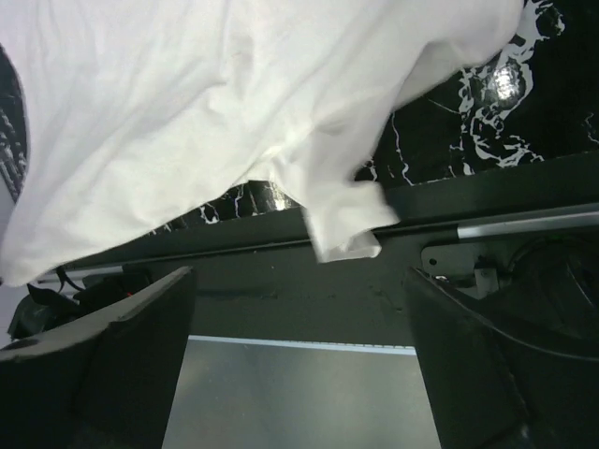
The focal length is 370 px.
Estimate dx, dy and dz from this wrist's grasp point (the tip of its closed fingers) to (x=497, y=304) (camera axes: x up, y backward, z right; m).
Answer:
(-0.021, -0.046, 0.106)

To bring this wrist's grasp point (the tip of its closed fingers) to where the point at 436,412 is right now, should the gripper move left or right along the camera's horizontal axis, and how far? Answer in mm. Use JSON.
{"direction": "right", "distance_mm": 44}

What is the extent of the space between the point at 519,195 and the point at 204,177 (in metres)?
0.300

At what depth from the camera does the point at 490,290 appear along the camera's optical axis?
0.998 ft

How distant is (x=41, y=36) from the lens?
1.627ft

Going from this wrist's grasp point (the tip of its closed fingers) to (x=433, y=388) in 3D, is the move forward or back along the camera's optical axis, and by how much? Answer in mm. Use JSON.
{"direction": "back", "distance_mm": 32}

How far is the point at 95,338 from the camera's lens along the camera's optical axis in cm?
7.9

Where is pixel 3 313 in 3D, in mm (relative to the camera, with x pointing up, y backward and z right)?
(-172, -729, -603)

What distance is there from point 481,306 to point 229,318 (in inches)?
17.01

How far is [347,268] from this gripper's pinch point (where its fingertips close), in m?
0.233

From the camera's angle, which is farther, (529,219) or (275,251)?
(275,251)

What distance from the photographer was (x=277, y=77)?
343 millimetres

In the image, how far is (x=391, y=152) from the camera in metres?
0.316

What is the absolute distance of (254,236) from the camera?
1.404 feet

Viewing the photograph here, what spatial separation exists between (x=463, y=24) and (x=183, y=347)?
275 millimetres

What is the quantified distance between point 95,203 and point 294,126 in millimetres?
273

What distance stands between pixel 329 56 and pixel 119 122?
0.284m

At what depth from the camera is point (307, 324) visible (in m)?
0.428

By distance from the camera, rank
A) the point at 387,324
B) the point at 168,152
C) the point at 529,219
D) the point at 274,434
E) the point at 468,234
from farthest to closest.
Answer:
the point at 274,434 > the point at 168,152 > the point at 387,324 > the point at 468,234 > the point at 529,219

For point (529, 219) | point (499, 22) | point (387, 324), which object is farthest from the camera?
point (387, 324)

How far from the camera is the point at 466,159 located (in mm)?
289

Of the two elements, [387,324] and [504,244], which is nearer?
[504,244]

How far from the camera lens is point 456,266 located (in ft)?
1.028

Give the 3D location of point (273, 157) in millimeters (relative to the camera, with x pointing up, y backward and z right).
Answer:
(70, -362, -29)

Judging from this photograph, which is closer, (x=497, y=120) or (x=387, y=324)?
(x=497, y=120)

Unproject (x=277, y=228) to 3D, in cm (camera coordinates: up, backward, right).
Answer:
(0.0, -40.8, -2.9)

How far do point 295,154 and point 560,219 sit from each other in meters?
0.220
